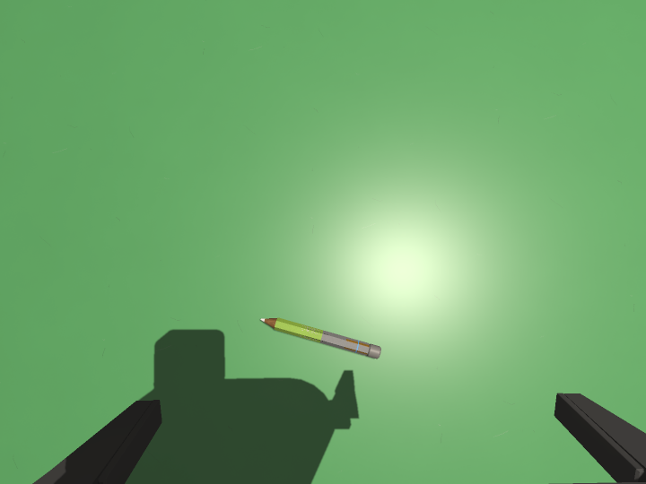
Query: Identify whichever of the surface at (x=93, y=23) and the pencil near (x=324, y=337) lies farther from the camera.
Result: the surface at (x=93, y=23)
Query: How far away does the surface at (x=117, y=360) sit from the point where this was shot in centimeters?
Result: 27.5 centimeters
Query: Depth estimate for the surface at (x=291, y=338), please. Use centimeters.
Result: 27.9 centimeters
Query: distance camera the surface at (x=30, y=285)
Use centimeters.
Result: 28.2 centimeters
